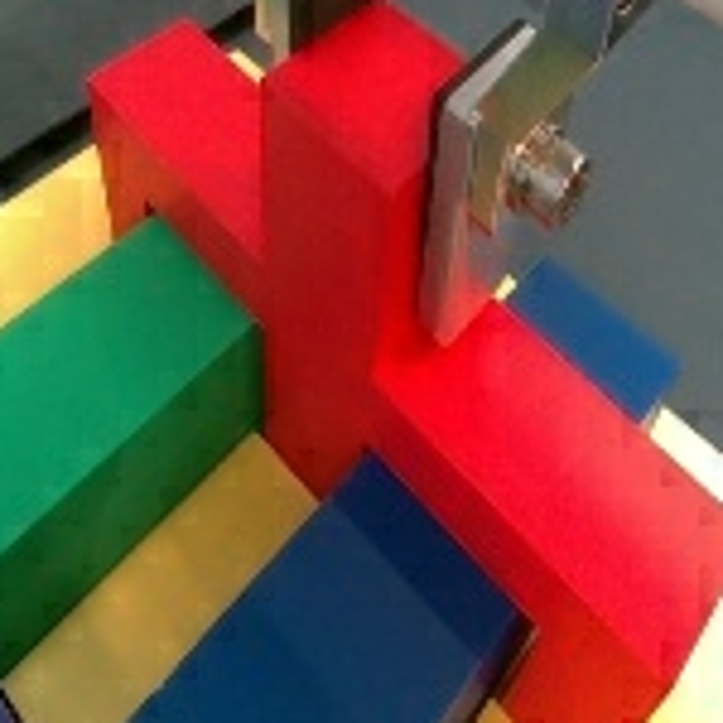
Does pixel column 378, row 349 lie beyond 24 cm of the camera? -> no
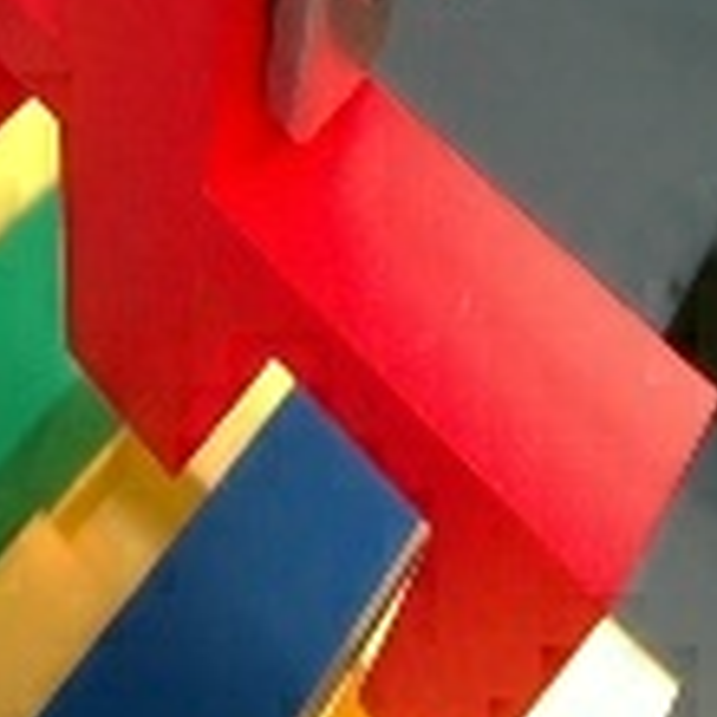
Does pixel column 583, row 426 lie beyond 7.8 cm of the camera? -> yes
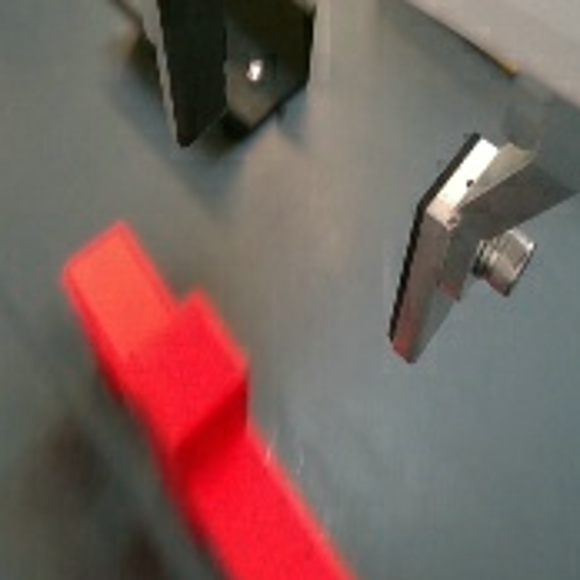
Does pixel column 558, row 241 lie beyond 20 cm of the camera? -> yes
